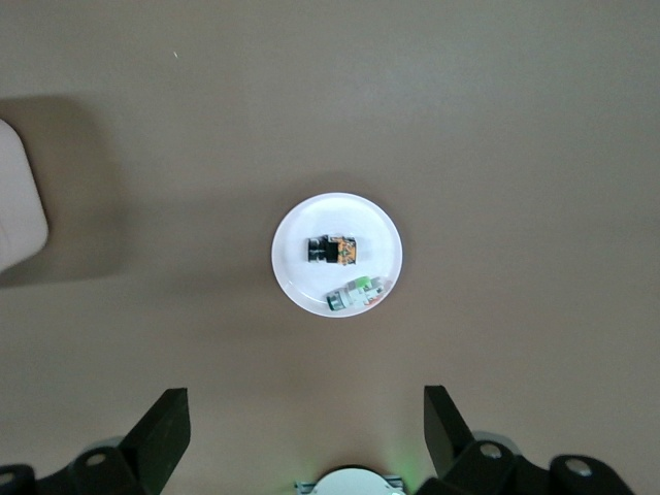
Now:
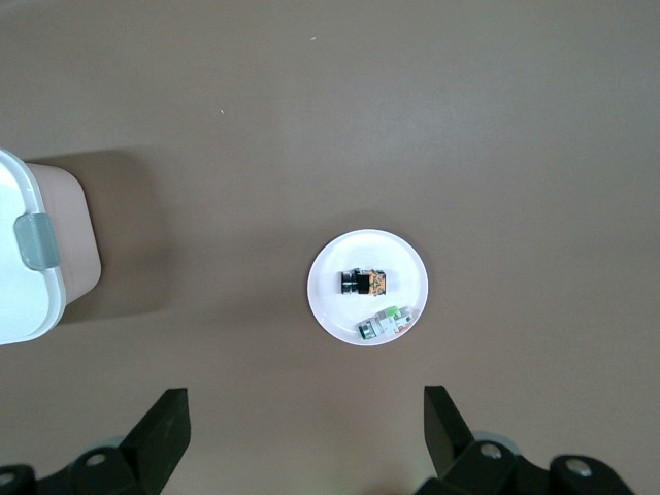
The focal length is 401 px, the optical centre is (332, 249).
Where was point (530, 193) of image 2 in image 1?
[519, 157]
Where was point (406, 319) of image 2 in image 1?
[377, 290]
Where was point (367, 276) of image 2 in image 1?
[336, 244]
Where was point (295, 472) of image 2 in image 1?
[261, 442]
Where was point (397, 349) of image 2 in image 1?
[367, 321]
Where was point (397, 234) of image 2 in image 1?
[370, 199]
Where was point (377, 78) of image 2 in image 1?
[352, 19]
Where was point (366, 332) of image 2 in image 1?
[334, 303]
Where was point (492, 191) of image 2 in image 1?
[477, 154]
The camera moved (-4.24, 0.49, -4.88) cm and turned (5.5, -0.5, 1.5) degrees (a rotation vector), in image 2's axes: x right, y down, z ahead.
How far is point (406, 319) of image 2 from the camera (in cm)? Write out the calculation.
Same point in image 1: (377, 290)
Lens distortion: small
Corrected for the turn = (377, 290) rotated by (-5.5, 0.5, -1.5) degrees = (383, 328)
Disparity in x = 383 - 406 = -23 px
Pixels from centre = 383 - 332 = 51 px
Depth = (focal length * move right - pixels from centre * move ahead) / disparity = (401 * (-4.24) - 51 * (-4.88)) / (-23) = (-1700.24 - (-248.88)) / (-23) = -1451.36 / (-23) = 63.1 cm
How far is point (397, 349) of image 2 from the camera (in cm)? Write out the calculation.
Same point in image 1: (367, 321)
Lens distortion: small
Corrected for the turn = (367, 321) rotated by (-5.5, 0.5, -1.5) degrees = (374, 361)
Disparity in x = 374 - 397 = -23 px
Pixels from centre = 374 - 332 = 42 px
Depth = (focal length * move right - pixels from centre * move ahead) / disparity = (401 * (-4.24) - 42 * (-4.88)) / (-23) = (-1700.24 - (-204.96)) / (-23) = -1495.28 / (-23) = 65.0 cm
